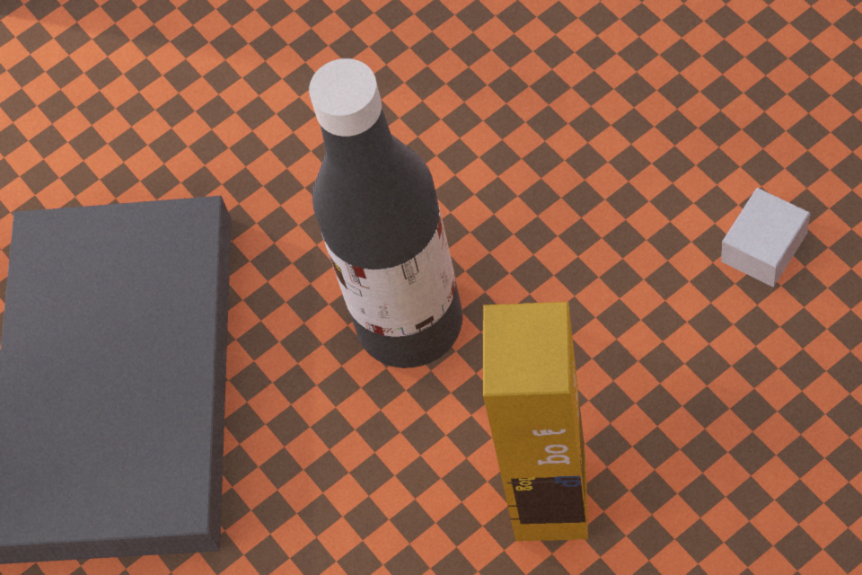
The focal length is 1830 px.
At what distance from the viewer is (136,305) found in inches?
39.61

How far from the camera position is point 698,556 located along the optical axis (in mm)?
933

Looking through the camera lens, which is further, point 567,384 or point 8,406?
point 8,406

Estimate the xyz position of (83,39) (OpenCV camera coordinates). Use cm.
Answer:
(-21.4, -15.3, 113.0)

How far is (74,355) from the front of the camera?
3.269 feet

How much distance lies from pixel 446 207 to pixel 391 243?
170mm

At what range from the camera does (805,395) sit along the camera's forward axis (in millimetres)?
966

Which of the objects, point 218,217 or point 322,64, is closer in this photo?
point 218,217

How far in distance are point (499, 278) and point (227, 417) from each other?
0.168m

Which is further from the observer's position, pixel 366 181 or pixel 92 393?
pixel 92 393

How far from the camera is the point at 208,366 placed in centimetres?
98.4

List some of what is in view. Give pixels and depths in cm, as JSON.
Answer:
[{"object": "block", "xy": [765, 237], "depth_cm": 98.5}, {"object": "bottle", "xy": [382, 225], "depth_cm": 87.0}]

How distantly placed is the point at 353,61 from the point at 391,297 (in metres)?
0.153

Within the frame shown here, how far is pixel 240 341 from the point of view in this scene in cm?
102.0

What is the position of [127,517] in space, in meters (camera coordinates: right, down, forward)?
(-0.157, 0.119, 0.949)

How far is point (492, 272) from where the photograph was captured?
1.022m

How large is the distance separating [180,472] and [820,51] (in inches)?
17.28

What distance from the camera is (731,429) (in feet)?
3.157
